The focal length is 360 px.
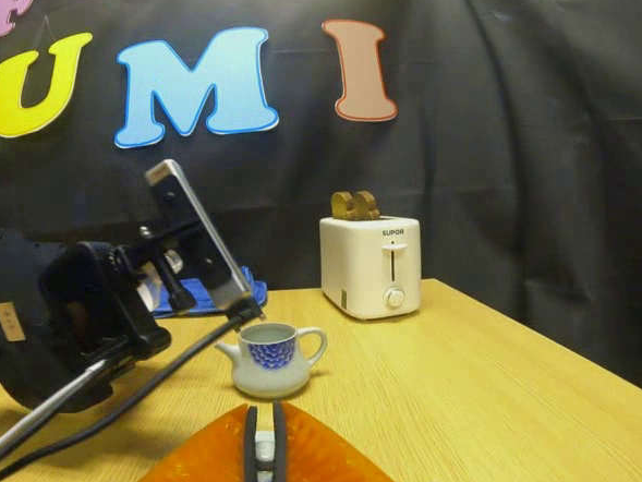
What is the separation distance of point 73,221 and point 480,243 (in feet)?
3.036

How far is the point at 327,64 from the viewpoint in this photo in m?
0.722

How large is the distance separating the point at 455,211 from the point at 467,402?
590 millimetres

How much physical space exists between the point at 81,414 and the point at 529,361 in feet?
1.597

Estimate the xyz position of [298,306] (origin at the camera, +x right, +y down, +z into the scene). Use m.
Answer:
(-0.040, 0.136, 0.624)

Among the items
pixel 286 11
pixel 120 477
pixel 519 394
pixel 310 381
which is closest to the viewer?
pixel 120 477

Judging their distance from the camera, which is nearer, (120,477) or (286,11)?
(120,477)

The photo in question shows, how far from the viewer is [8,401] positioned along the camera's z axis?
0.224m

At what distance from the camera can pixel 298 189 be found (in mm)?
732

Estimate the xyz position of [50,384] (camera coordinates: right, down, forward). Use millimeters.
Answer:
(-132, 82, 122)

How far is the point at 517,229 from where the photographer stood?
69.9cm

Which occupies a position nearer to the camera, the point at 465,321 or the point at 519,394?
the point at 519,394

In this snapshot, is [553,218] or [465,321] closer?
[465,321]

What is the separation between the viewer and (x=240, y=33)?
2.205 ft

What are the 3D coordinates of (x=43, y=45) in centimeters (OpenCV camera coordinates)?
(-68.7, -61.2, 55.7)

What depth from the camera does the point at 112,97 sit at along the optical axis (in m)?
0.622

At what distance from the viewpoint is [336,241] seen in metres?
0.586

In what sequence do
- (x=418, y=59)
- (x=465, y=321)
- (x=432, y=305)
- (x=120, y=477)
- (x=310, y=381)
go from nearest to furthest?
(x=120, y=477) → (x=310, y=381) → (x=465, y=321) → (x=432, y=305) → (x=418, y=59)

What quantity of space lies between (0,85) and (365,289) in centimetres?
102.8

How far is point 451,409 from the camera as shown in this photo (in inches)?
10.59

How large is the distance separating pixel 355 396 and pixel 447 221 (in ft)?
1.939

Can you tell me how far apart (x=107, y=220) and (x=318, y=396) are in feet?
2.015

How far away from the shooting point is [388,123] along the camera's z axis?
2.508ft
